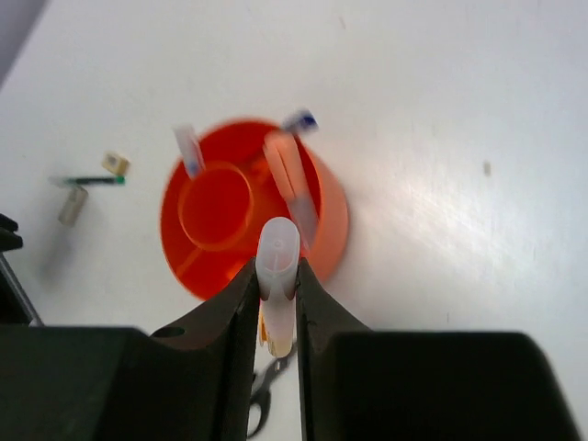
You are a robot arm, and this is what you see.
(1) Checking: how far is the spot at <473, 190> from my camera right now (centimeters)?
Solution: That's 30.0 cm.
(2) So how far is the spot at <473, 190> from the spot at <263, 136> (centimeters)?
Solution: I'd say 18.2 cm.
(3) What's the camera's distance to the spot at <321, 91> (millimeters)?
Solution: Looks like 369 mm.
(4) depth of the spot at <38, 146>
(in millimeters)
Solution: About 555 mm.
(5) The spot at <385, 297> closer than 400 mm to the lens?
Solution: yes
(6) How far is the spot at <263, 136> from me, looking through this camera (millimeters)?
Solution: Depth: 300 mm.
